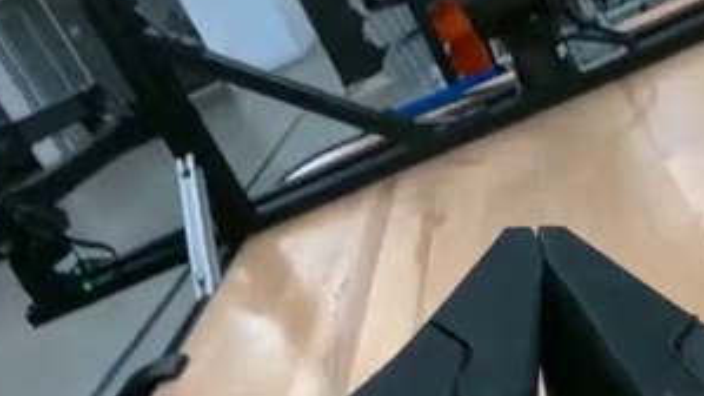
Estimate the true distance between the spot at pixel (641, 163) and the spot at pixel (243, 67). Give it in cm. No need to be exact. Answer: 41 centimetres
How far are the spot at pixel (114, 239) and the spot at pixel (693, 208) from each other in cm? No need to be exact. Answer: 71 centimetres
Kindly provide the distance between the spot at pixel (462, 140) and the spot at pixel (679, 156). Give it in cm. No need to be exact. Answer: 27 centimetres
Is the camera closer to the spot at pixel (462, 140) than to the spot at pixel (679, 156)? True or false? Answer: False
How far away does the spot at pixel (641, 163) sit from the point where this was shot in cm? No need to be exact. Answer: 54 centimetres
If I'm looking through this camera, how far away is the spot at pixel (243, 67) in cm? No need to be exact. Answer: 77 centimetres
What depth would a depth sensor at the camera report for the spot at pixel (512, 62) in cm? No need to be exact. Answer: 78 centimetres
